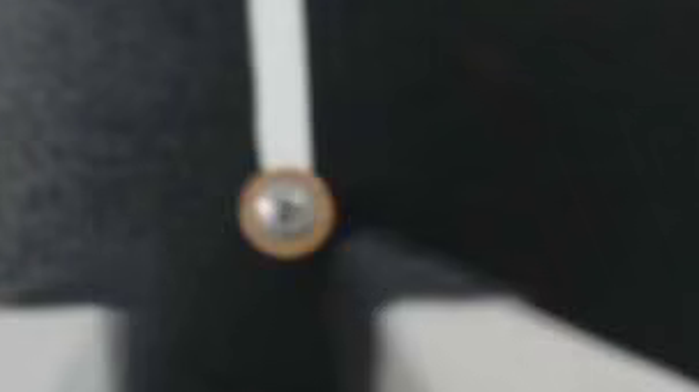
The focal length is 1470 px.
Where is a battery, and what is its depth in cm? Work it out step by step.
Pixel: (287, 213)
Edge pixels: (238, 214), (335, 214)
Apparent size = 335 - 238 = 97 px
Real size ≈ 1.5 cm
Depth = focal length × real size / apparent size = 1470 × 1.5 / 97 = 22.7 cm
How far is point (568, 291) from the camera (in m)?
0.275
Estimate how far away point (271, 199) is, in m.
0.231
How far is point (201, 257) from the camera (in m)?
0.279
